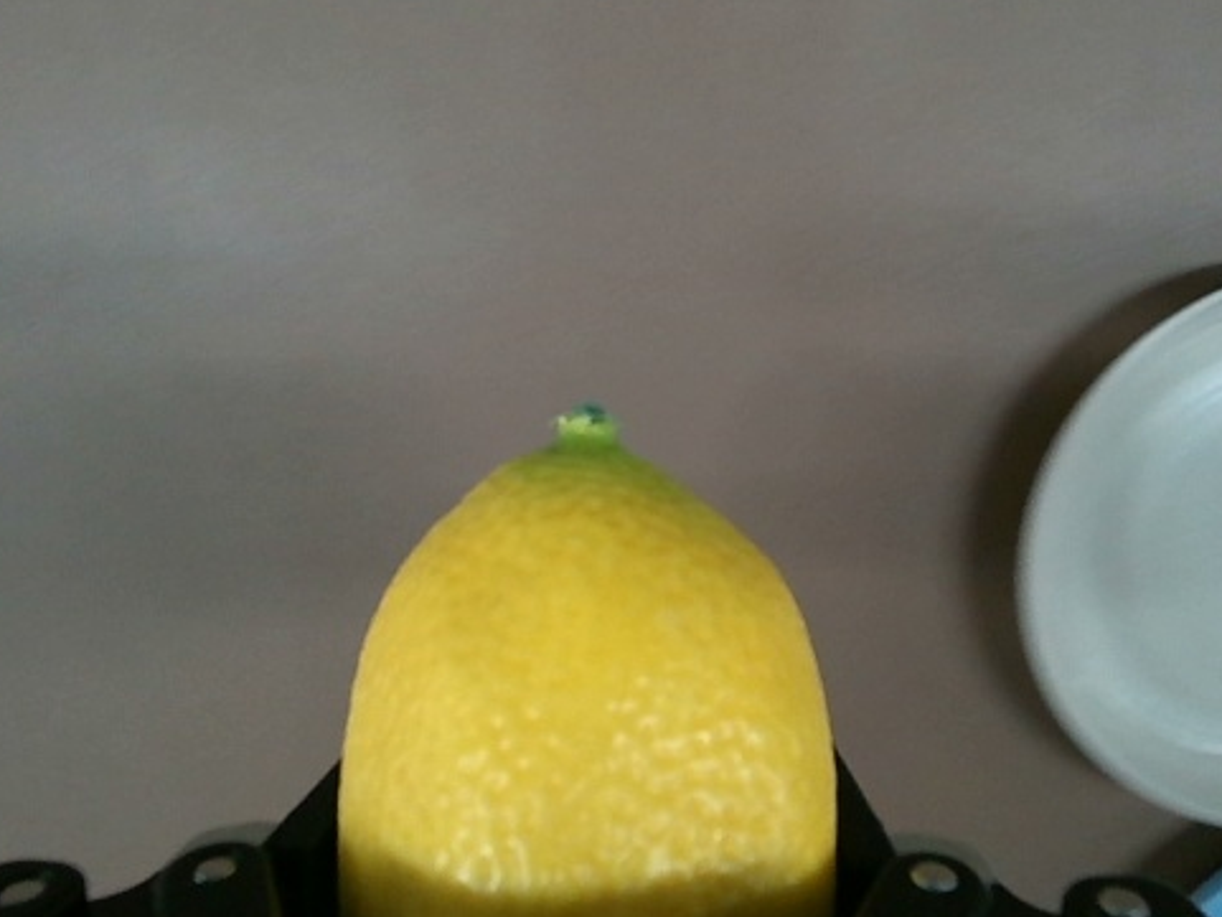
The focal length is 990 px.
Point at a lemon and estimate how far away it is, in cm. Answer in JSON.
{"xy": [588, 793], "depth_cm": 10.1}
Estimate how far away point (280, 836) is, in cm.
12.2
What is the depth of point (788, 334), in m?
0.335
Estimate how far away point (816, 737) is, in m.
0.118
